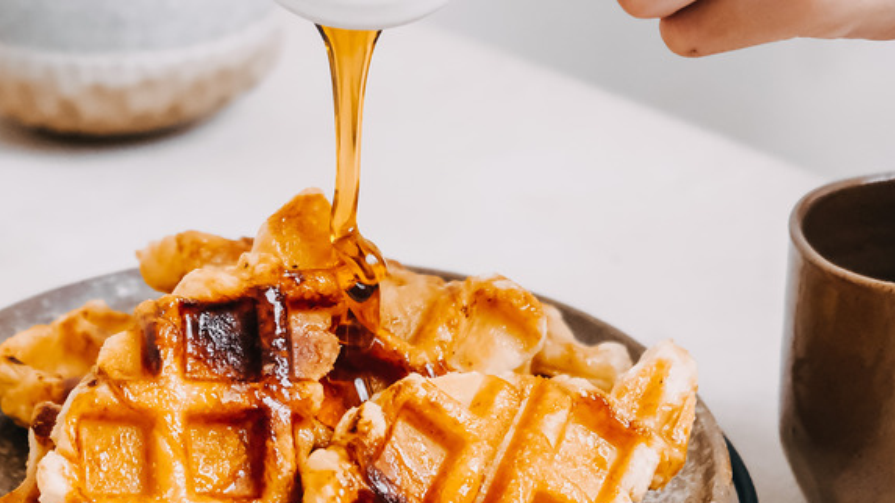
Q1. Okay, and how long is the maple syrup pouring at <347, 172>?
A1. approx. 8.3 cm

